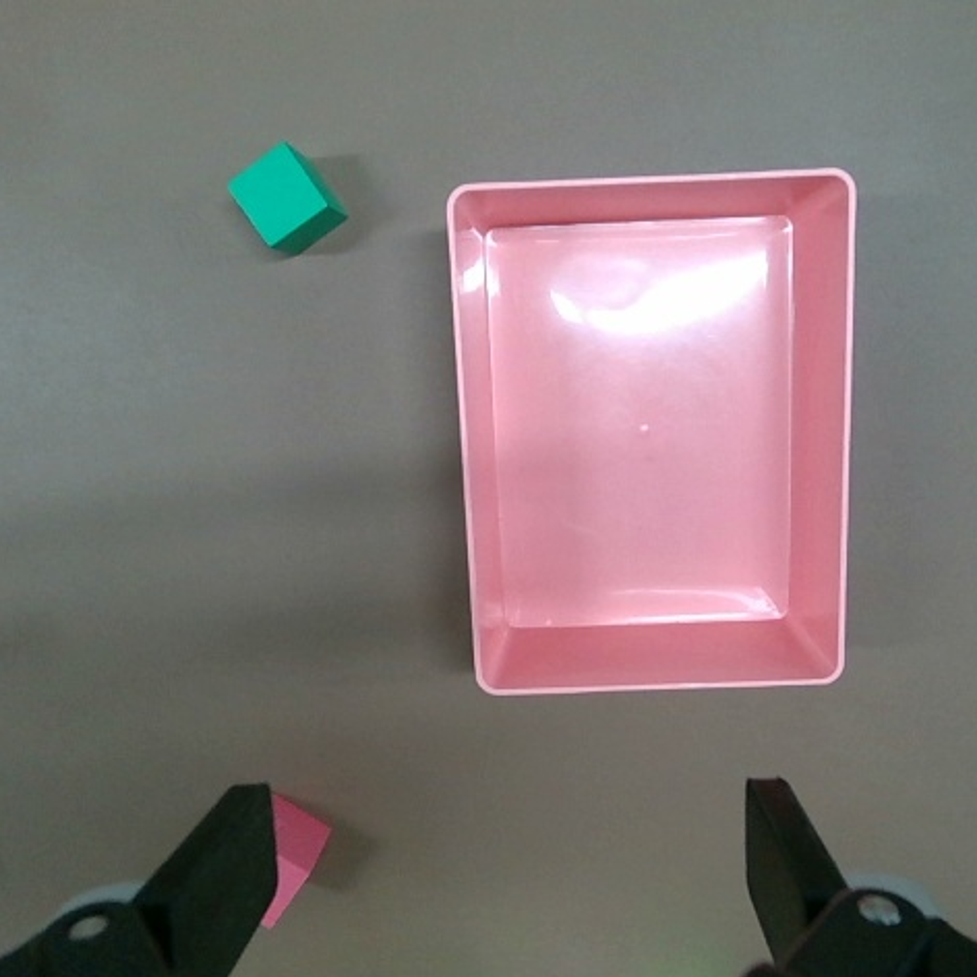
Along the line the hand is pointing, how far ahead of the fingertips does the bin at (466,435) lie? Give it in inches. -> 13.5 in
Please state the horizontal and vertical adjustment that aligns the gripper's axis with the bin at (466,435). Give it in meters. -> 0.046 m to the left, then 0.060 m up
